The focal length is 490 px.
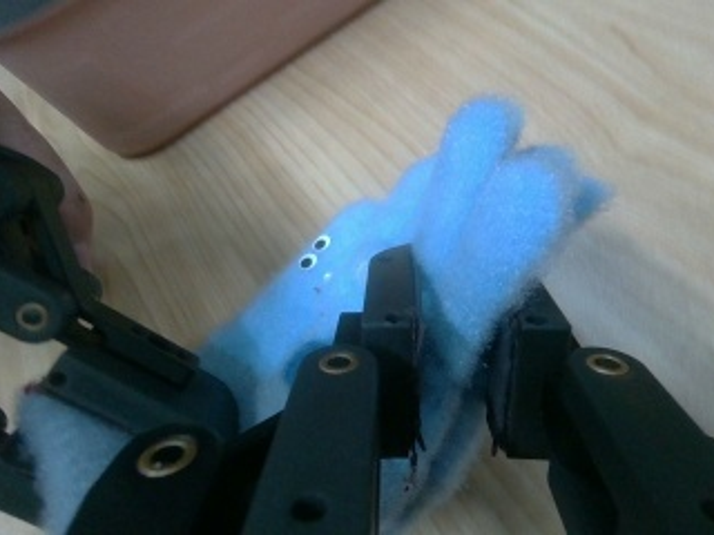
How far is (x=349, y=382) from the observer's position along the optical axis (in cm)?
6.6

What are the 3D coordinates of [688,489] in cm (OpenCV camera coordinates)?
(3.3, 2.2, 4.6)

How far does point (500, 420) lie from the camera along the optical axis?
79mm

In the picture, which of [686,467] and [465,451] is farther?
[465,451]

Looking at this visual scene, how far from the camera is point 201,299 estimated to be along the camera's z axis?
0.618 ft

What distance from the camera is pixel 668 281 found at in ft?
0.437

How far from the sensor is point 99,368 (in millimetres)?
83

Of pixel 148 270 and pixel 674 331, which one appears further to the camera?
pixel 148 270

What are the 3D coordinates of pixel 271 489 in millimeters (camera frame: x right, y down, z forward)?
(-9, 23, 50)

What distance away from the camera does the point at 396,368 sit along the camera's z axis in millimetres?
74

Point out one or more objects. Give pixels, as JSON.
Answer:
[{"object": "glove", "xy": [483, 188]}]

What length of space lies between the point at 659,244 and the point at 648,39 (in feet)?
0.315

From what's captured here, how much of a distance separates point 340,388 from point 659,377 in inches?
3.97

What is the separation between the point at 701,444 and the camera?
5.2 cm

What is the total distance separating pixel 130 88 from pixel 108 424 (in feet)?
0.586

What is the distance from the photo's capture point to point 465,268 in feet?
0.269

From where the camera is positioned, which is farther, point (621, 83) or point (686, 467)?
point (621, 83)
